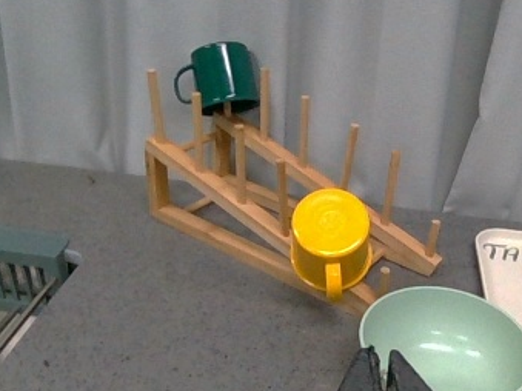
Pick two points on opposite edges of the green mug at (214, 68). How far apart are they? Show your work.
Actual size ≈ 7.1 cm
Endpoints: (213, 44), (217, 107)
Size in pixels = √((217 − 213)² + (107 − 44)²) = 63 px
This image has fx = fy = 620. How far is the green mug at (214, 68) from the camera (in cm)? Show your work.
Depth = focal length × actual size / size in pixels = 620 × 7.1 / 63 = 69.9 cm
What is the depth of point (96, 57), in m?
0.749
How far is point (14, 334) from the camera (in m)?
0.599
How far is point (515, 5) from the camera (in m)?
0.621
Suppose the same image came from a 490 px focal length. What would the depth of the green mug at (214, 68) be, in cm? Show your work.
Depth = focal length × actual size / size in pixels = 490 × 7.1 / 63 = 55.2 cm
